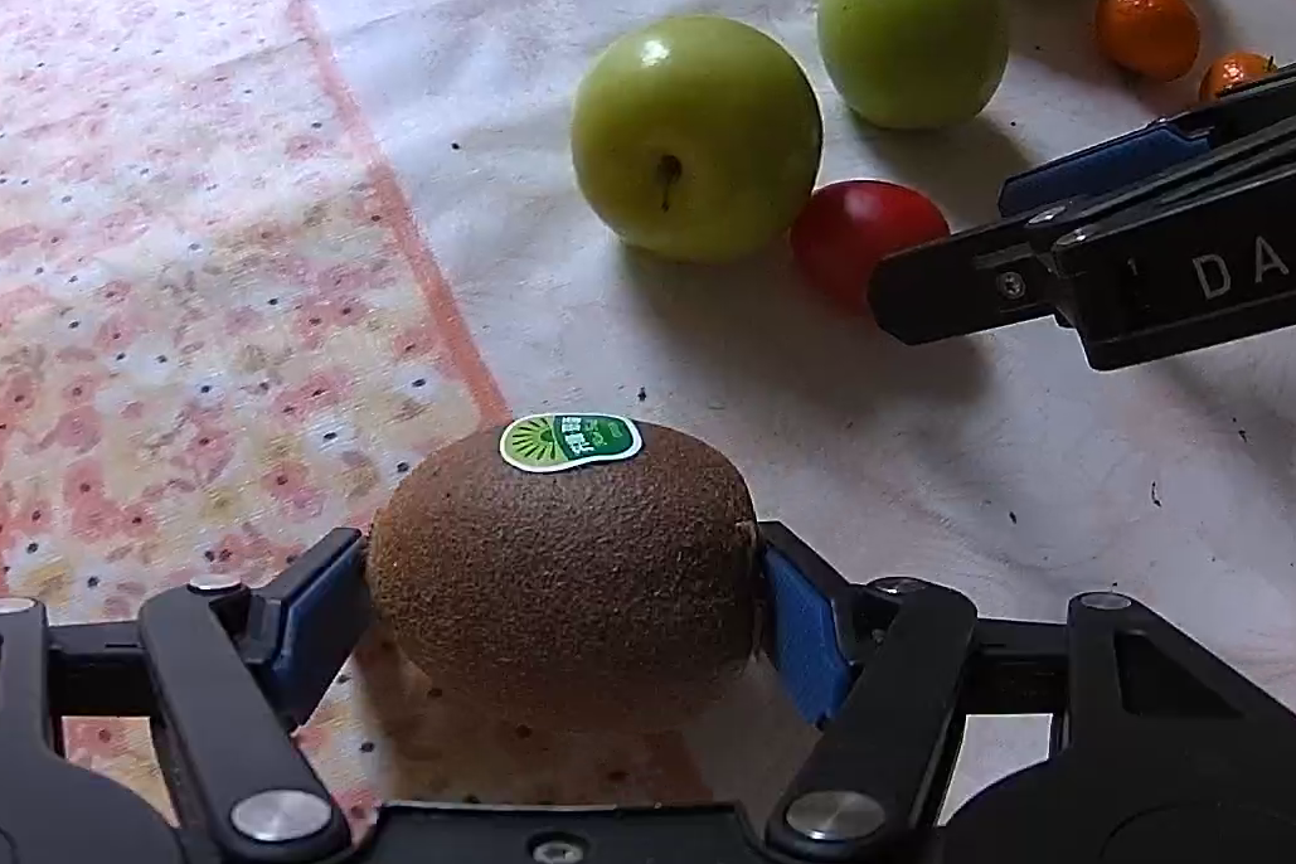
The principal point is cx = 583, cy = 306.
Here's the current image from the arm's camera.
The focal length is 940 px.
> Give me the signed offset of the kiwi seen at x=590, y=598 from the camera along each of the axes x forward, y left, z up, in m.
(0.120, -0.004, -0.035)
> Where is the green apple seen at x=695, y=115 located with respect to the camera? Answer as x, y, z in m, with axes x forward, y left, z up.
(0.180, -0.027, 0.043)
